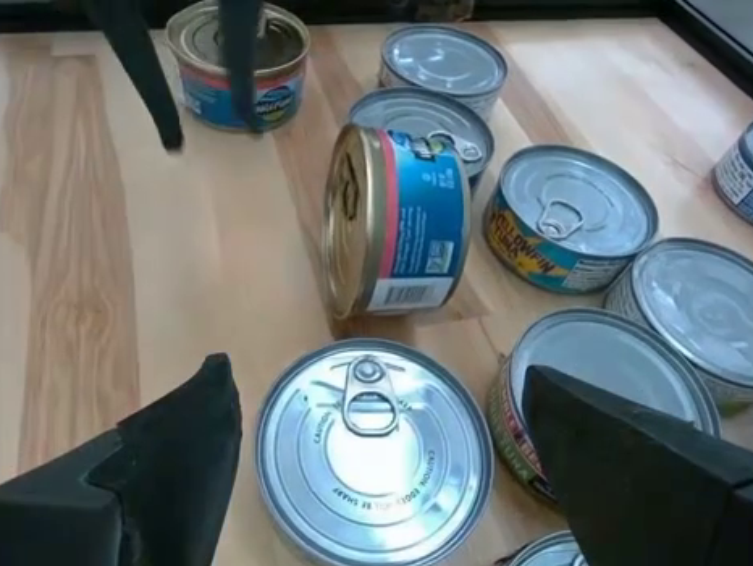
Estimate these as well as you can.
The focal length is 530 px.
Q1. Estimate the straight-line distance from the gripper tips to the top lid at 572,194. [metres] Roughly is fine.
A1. 0.22m

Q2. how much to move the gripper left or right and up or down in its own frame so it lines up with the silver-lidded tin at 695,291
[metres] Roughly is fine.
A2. right: 0.16m and down: 0.03m

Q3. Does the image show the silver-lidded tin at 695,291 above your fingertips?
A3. yes

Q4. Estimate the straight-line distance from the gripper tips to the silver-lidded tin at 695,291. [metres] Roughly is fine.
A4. 0.22m

